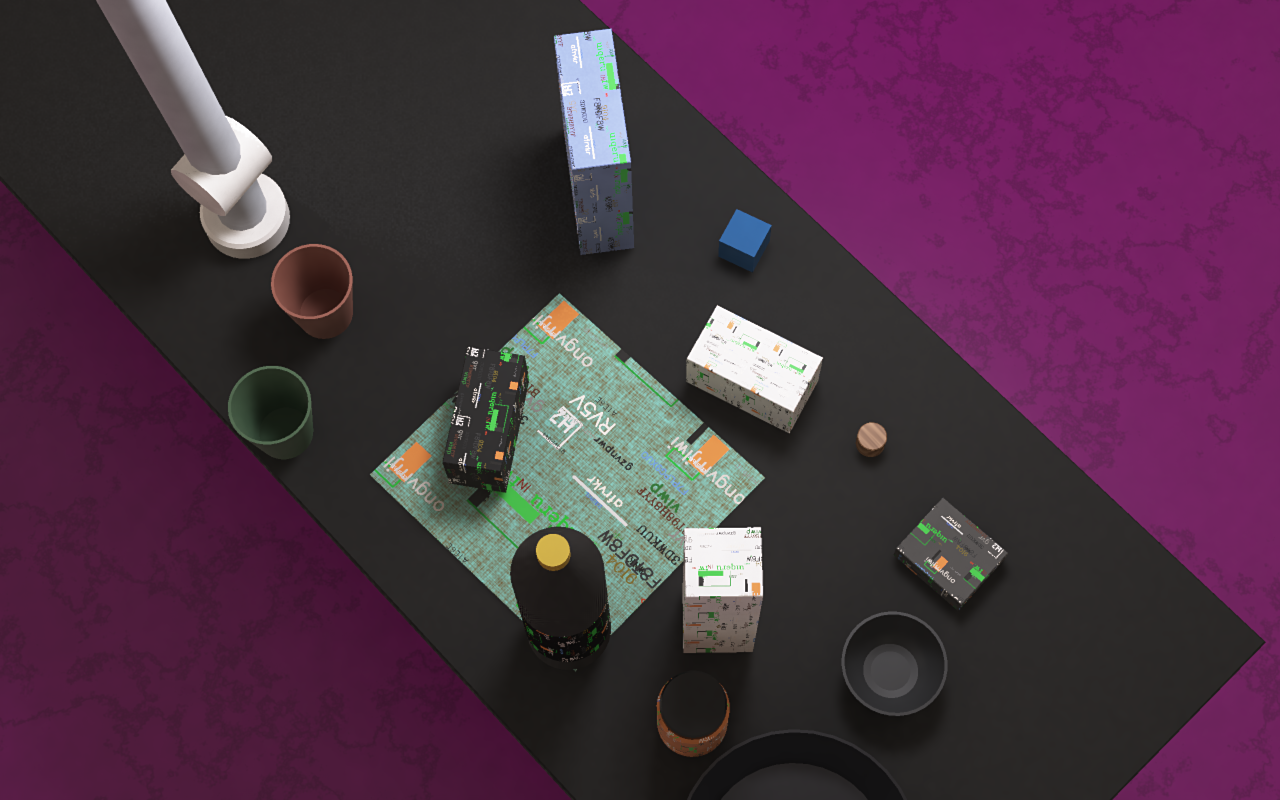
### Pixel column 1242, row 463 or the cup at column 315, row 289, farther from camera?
Pixel column 1242, row 463 sits farther back.

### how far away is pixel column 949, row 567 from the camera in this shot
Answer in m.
Looks like 2.08 m.

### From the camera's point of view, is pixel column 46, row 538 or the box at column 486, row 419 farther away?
I'd go with pixel column 46, row 538.

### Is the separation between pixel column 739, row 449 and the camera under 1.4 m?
no

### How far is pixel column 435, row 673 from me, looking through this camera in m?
I'd say 2.73 m.

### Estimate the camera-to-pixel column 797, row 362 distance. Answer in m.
Looks like 2.11 m.

